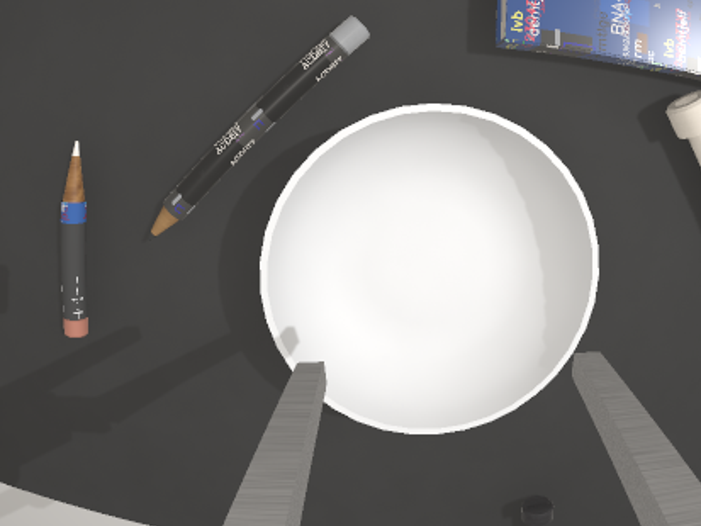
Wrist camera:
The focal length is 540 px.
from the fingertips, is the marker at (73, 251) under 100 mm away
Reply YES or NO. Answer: NO
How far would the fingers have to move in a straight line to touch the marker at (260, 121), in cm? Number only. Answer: 14.4
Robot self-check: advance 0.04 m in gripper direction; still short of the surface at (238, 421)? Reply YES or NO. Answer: YES
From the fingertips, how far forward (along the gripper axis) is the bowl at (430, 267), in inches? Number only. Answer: 4.8
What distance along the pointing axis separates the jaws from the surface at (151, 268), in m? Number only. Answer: 0.115
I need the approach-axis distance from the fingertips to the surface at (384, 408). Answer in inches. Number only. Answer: 3.6
